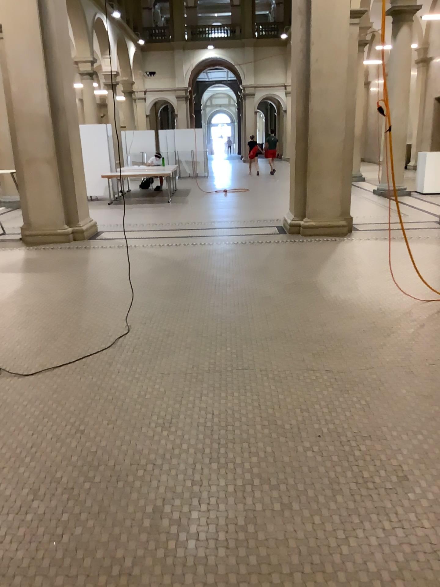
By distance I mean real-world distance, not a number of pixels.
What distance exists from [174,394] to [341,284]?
8.21ft

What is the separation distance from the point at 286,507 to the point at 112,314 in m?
2.71

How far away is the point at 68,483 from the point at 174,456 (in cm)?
50

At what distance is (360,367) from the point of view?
328 cm

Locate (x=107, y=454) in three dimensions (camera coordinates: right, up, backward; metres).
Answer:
(-0.56, -0.84, -2.46)

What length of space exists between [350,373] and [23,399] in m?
2.08

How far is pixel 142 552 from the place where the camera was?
1.88 meters

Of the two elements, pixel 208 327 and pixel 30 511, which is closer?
pixel 30 511

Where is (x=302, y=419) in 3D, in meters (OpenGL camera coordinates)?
(0.46, -0.73, -2.71)

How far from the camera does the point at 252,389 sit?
9.99ft

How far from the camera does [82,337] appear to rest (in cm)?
393

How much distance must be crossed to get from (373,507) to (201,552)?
745 mm

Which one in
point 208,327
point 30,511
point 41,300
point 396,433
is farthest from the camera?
point 41,300

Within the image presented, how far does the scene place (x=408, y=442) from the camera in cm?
246

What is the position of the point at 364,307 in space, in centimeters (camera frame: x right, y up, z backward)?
(128, -18, -431)

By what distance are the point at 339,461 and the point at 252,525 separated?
0.59m

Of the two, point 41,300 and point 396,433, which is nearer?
point 396,433

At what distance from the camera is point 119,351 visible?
366 centimetres

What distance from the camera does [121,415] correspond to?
2811mm

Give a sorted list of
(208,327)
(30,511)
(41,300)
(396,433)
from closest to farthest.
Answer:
(30,511) < (396,433) < (208,327) < (41,300)

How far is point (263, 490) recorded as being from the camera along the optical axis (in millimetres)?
2172

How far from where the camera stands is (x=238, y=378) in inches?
126
